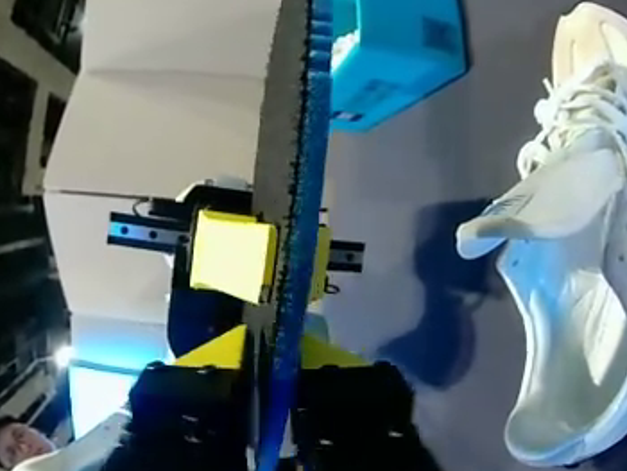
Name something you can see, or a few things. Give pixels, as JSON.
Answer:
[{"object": "shoe", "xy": [606, 251]}]

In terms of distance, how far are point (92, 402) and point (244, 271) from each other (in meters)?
2.201

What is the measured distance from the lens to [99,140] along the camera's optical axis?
60.63 inches

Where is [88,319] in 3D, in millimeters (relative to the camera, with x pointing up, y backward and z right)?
(-526, -1869, -1274)

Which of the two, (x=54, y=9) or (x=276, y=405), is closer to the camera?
(x=276, y=405)

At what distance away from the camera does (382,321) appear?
61.1 cm

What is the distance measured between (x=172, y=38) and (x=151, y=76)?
0.757 feet

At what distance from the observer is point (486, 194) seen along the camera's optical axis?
0.372 meters

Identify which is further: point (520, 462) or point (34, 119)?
point (34, 119)

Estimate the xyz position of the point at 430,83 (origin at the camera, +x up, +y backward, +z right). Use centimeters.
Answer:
(18.9, -43.8, 15.4)

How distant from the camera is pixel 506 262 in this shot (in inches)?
7.53

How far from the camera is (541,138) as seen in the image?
18.8 cm

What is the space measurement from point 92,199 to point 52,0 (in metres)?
4.483

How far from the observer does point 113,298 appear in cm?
181.6

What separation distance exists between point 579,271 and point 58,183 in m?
1.838

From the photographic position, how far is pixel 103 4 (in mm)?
1488

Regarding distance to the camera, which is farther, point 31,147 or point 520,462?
point 31,147

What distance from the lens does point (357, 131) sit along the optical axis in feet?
2.363
